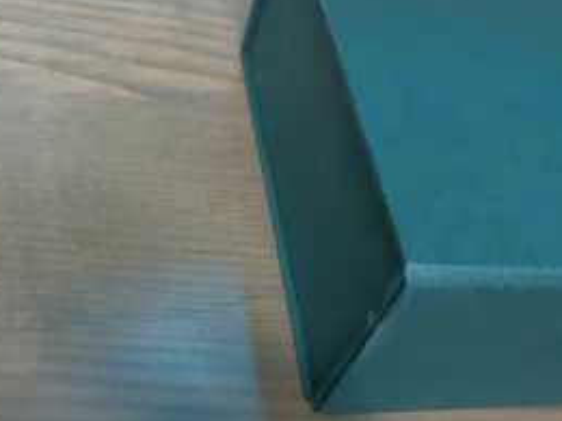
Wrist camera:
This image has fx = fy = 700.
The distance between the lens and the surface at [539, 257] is 184 millimeters.
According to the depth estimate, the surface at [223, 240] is 266 millimeters from the camera.
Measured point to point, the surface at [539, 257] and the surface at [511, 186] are 24 millimeters apart.
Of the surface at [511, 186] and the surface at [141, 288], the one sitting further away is the surface at [141, 288].
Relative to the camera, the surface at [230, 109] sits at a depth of 314 millimeters.
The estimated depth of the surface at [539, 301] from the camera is 188 millimeters.
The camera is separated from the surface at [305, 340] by 236 millimeters.
